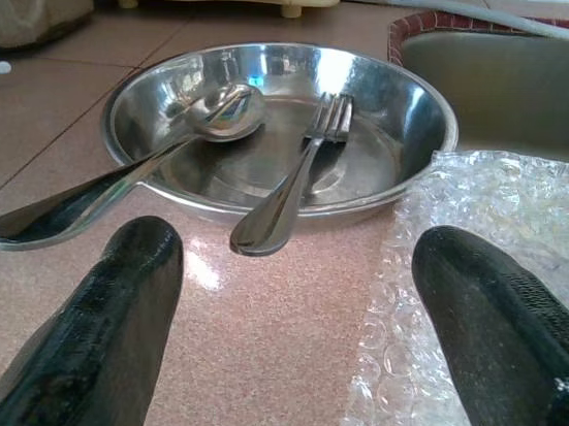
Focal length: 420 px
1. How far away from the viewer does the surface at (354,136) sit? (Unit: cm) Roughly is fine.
23cm
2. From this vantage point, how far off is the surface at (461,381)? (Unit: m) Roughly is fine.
0.08m
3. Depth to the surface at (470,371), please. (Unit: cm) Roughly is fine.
8cm
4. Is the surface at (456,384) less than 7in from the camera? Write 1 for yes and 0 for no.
1
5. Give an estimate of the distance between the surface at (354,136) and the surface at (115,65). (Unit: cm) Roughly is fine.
19cm
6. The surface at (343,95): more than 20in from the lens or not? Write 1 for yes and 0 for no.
0
